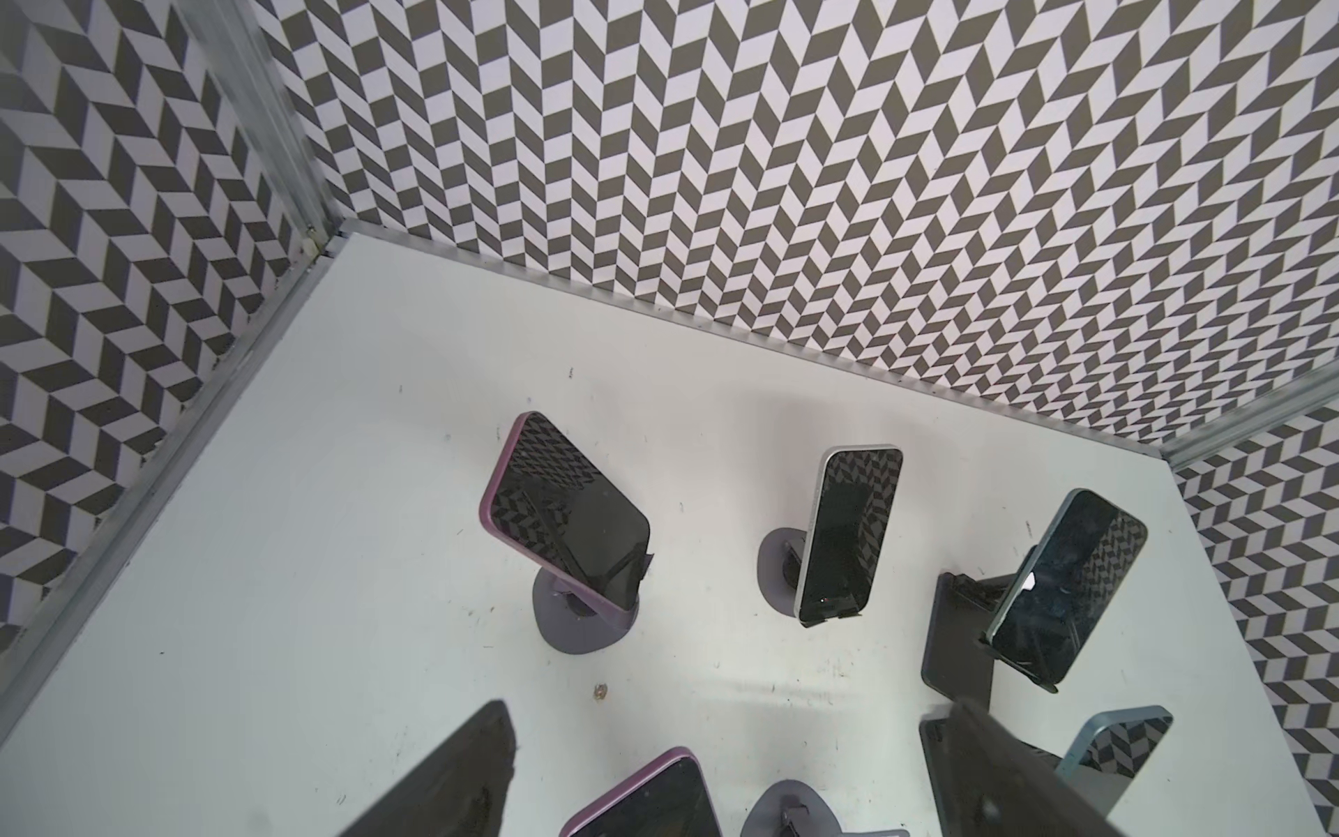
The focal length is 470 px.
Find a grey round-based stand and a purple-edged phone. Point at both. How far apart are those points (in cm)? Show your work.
Grey round-based stand: pixel (778, 591), depth ≈ 44.5 cm
Purple-edged phone: pixel (551, 507), depth ≈ 28.3 cm
Offset in the image plane ≈ 18.5 cm
Depth offset = 44.5 − 28.3 = 16.2 cm
Distance = √(offset in the image plane² + depth offset²) = √(18.5² + 16.2²) = 24.6 cm
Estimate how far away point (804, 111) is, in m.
0.396
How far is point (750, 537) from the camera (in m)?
0.464
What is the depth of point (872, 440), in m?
0.570
